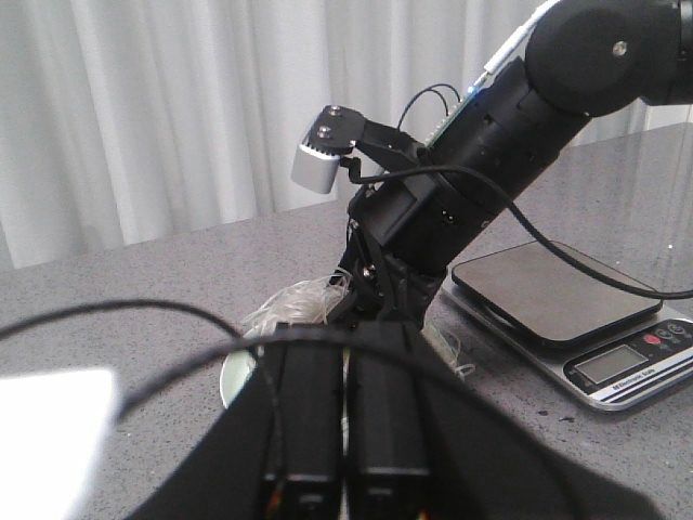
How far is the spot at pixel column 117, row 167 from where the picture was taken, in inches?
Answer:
25.9 inches
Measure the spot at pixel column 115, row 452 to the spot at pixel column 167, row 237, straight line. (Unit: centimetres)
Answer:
37.5 centimetres
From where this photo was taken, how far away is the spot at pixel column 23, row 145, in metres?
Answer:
0.621 metres
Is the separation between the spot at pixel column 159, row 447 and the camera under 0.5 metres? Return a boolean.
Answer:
true
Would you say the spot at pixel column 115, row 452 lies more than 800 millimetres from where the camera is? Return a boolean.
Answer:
false
